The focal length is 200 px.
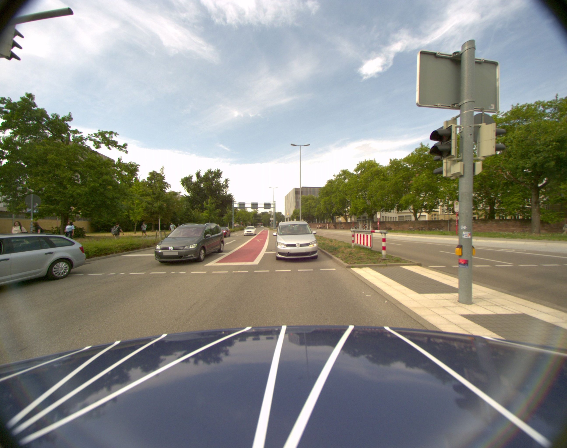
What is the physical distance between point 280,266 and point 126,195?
19362mm

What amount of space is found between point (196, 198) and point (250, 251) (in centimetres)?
4969

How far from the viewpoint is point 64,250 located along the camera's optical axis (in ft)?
21.3

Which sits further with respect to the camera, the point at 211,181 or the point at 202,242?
the point at 211,181

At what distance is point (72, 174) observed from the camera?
16.0 meters

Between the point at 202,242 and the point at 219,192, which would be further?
the point at 219,192

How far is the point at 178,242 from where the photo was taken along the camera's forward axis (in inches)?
330

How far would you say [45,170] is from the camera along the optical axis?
15746mm

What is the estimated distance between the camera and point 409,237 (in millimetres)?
23308

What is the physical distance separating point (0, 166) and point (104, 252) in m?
15.3

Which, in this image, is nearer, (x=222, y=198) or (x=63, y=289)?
(x=63, y=289)

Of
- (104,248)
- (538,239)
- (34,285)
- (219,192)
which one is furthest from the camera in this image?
(219,192)

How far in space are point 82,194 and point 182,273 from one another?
51.3 feet

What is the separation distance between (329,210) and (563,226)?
141 ft

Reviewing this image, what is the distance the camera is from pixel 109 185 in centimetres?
1794

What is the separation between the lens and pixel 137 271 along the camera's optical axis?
7.64 m

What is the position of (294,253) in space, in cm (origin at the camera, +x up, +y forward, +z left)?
(-109, 809, -41)

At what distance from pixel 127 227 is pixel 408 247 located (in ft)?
150

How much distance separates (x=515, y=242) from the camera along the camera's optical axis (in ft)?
45.6

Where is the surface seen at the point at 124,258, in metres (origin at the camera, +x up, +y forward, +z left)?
(-1.76, 11.06, 8.89)

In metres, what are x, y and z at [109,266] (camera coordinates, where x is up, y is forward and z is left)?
(-1.77, 8.82, 7.75)

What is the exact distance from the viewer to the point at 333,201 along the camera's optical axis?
5395 centimetres

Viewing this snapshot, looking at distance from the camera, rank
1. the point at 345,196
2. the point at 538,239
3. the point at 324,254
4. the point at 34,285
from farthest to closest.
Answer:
1. the point at 345,196
2. the point at 538,239
3. the point at 324,254
4. the point at 34,285
